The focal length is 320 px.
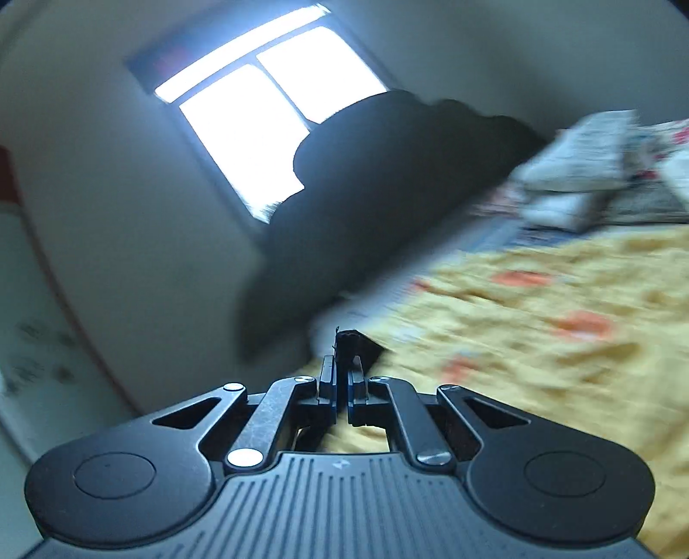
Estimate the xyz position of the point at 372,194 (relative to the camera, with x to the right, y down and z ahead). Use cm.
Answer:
(12.2, -46.5, 137.8)

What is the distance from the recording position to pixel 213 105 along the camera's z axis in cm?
131.0

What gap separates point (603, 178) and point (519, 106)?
1.282 metres

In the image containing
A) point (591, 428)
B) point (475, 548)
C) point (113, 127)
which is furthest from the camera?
point (113, 127)

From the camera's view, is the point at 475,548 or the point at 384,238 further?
the point at 384,238

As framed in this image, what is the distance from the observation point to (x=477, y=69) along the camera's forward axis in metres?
1.330

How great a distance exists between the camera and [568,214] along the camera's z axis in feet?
1.899

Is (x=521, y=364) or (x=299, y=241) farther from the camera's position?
(x=299, y=241)

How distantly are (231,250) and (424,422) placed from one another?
4.793ft

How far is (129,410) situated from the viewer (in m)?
1.296

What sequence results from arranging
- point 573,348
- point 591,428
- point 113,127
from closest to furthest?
point 591,428 < point 573,348 < point 113,127

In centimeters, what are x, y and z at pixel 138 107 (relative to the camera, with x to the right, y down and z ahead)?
(-111.4, -102.6, 121.0)

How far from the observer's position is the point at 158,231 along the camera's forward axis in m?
1.349

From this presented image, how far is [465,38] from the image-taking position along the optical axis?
50.72 inches

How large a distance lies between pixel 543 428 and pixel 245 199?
4.999ft

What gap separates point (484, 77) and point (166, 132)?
1.739 meters

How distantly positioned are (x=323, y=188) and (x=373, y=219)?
0.875 ft

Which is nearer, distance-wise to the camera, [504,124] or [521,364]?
[521,364]

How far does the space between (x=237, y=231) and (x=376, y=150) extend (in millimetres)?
747

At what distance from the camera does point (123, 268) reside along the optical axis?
4.424ft

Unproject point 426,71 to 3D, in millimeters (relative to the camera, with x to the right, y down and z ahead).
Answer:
(433, -1201, 1327)

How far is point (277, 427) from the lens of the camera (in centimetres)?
6.8

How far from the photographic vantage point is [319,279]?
1.431 m
